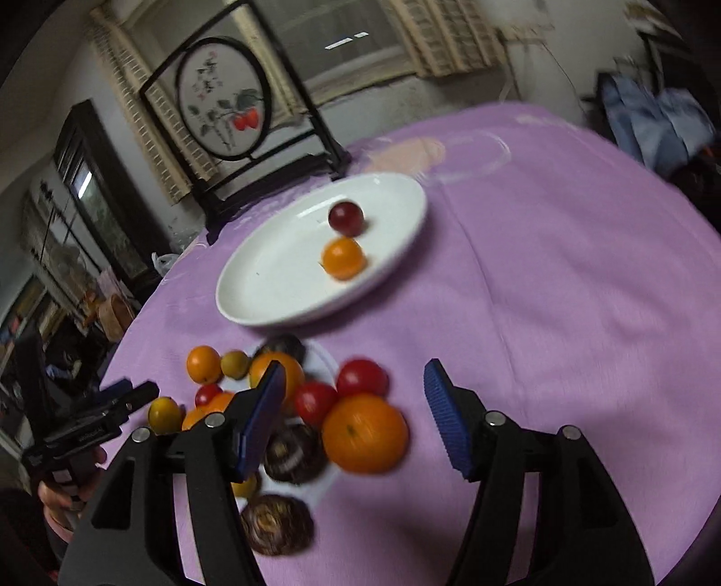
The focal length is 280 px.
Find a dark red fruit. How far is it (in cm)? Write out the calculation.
Position in the image: (345, 217)
Edges: (331, 208), (363, 229)
Apparent size = sqrt((363 - 331)**2 + (229 - 208)**2) = 38 px
Physical size ~ 4.2 cm
Depth = focal length * physical size / apparent size = 280 * 4.2 / 38 = 30.9 cm
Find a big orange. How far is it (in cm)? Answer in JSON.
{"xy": [365, 432], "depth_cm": 11.9}
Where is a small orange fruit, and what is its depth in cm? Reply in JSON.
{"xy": [344, 258], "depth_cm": 22.9}
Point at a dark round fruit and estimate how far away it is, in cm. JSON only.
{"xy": [293, 455], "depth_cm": 13.6}
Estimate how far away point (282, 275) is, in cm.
31.5
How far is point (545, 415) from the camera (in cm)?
10.7
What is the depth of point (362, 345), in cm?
20.0
